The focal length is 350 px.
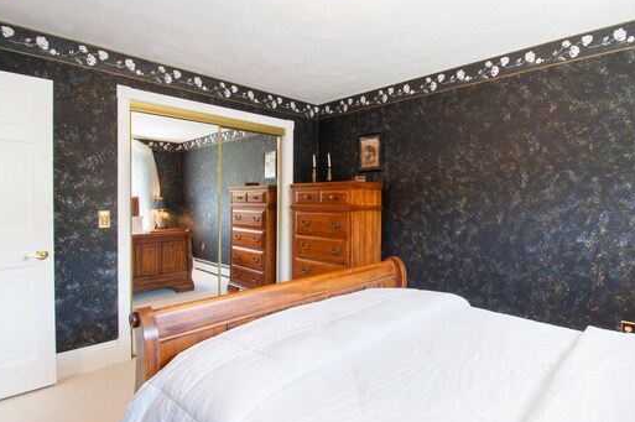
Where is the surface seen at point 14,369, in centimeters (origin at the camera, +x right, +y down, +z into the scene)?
(-202, 106, 248)

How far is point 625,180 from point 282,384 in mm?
2550

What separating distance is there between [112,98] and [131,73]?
0.28 meters

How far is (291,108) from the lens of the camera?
13.7 ft

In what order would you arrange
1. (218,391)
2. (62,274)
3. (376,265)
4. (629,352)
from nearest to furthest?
(218,391) → (629,352) → (376,265) → (62,274)

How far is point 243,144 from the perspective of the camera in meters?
3.87

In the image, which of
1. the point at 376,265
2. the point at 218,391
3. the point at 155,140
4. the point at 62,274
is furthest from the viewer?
the point at 155,140

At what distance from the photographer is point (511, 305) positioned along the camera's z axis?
2.72 m

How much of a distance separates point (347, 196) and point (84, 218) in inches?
85.6

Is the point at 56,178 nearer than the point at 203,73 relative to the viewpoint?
Yes

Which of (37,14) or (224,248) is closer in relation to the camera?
(37,14)

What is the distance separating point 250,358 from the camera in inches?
47.0

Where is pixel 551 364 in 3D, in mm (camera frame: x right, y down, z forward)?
(869, 569, 1231)

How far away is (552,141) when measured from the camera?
2.49 metres

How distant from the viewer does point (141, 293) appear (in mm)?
3234

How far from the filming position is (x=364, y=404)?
102cm

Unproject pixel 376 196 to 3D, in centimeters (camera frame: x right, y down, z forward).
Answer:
(62, -15, 355)

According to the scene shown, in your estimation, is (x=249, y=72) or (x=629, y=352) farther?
(x=249, y=72)

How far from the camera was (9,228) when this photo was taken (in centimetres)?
245

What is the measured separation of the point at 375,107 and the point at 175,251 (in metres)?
2.55

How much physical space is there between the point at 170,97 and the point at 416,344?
9.74 ft

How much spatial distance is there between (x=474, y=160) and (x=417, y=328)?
1.90 metres

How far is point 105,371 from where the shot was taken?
2.86m
